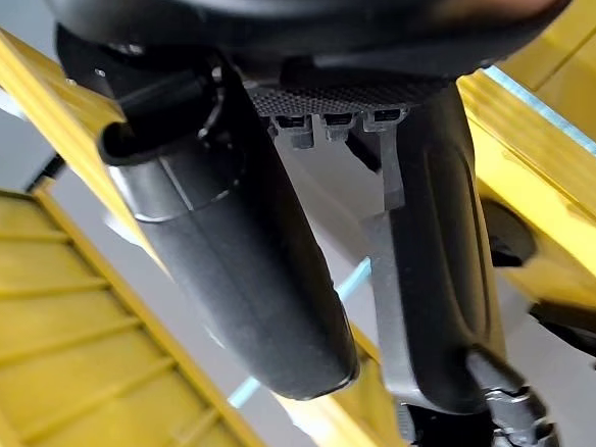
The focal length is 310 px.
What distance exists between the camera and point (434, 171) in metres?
0.26

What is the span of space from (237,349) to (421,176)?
0.23 m

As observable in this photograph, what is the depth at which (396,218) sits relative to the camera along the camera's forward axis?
0.25 metres

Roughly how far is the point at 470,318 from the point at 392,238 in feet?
0.27

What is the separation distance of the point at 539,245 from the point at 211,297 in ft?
1.86

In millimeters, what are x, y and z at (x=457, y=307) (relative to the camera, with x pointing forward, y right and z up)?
(226, 120, -63)

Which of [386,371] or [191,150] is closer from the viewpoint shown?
[191,150]

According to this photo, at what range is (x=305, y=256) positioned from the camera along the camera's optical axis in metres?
0.07

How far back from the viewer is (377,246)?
0.841ft

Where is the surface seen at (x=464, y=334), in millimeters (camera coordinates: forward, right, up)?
(219, 121, -80)

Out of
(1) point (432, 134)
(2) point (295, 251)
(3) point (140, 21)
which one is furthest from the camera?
(1) point (432, 134)

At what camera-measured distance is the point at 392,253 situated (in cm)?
24.3

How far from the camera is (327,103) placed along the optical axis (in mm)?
75

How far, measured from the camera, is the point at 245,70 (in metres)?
0.06

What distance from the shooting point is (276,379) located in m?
0.08

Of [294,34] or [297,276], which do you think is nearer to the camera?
[294,34]

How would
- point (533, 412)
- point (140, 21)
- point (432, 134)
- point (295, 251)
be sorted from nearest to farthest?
point (140, 21) → point (295, 251) → point (533, 412) → point (432, 134)

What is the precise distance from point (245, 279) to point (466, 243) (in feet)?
0.78

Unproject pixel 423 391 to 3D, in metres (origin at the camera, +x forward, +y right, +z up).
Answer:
(0.207, 0.086, -0.115)

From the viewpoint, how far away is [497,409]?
0.617 feet

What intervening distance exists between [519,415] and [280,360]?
0.20m

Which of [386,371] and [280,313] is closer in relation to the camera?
[280,313]
